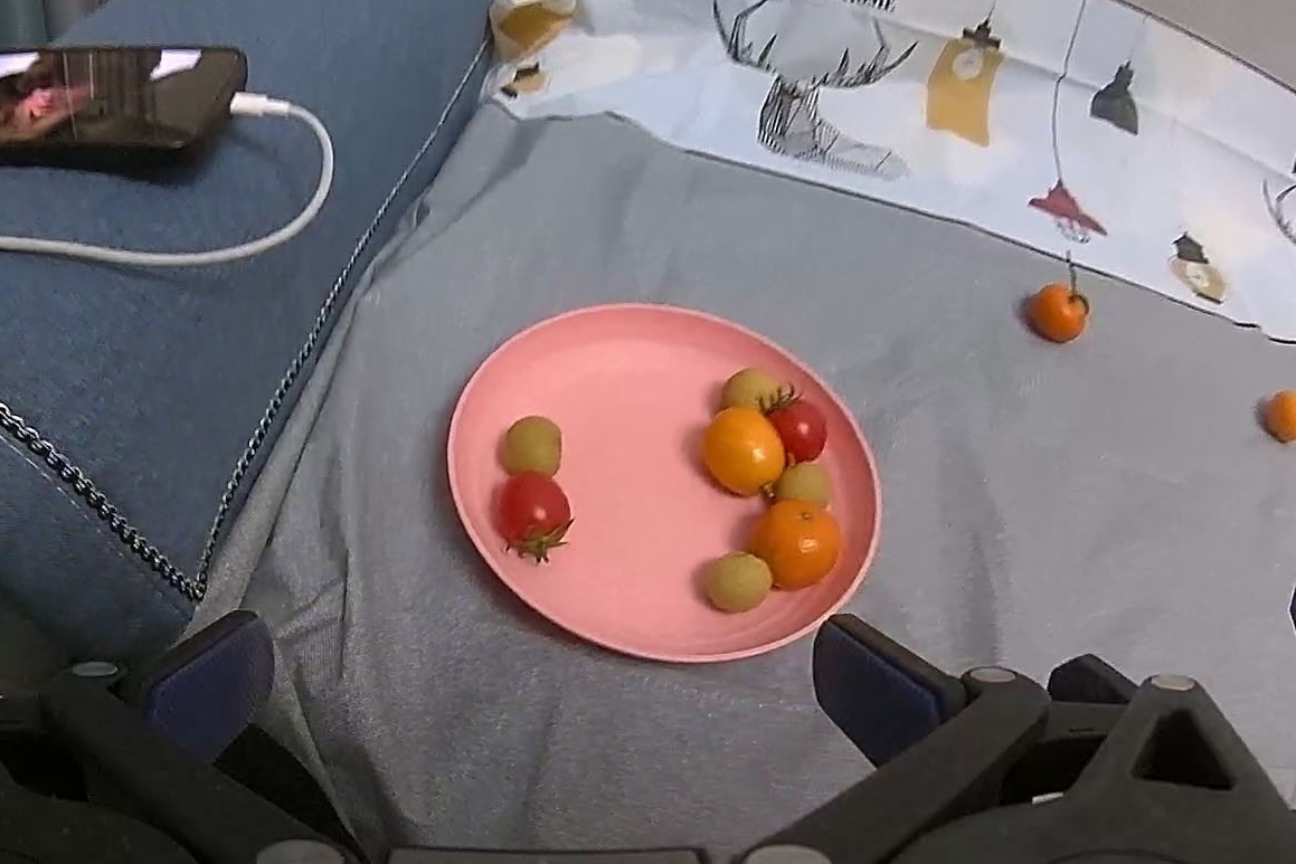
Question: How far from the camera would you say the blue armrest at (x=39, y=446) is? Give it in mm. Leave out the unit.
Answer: 215

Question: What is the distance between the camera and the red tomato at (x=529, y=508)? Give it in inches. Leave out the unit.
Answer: 13.5

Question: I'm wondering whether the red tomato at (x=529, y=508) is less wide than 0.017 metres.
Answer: No

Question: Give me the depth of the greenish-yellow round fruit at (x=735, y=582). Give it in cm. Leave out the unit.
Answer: 33.6

